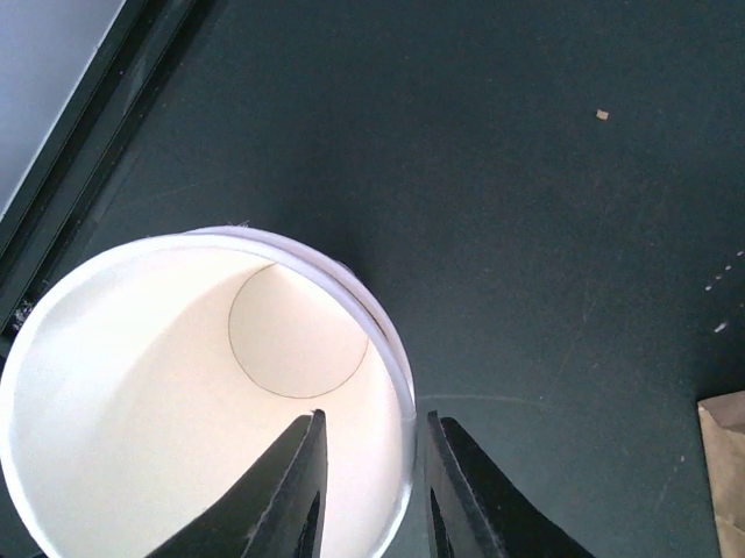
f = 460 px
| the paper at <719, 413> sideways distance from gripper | right by 16.0 cm |
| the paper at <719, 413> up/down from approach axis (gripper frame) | down by 7.5 cm |
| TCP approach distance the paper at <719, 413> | 9.4 cm |
